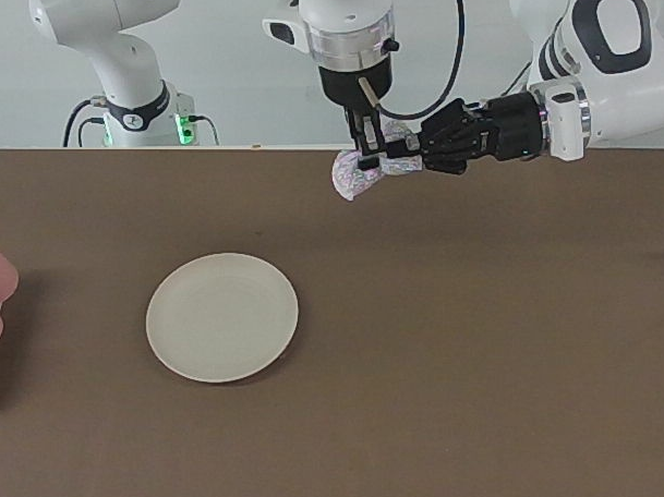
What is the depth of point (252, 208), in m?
1.158
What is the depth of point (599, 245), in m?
1.118
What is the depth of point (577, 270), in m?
1.088
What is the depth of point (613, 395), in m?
0.963
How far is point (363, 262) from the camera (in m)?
1.100
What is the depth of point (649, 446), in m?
0.918
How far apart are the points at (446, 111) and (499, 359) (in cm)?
41.0
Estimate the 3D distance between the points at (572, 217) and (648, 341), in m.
0.252
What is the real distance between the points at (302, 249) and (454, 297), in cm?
26.0
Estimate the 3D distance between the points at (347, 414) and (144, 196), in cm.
53.9
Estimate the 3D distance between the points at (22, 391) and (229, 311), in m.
0.311
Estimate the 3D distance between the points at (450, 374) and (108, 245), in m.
0.593
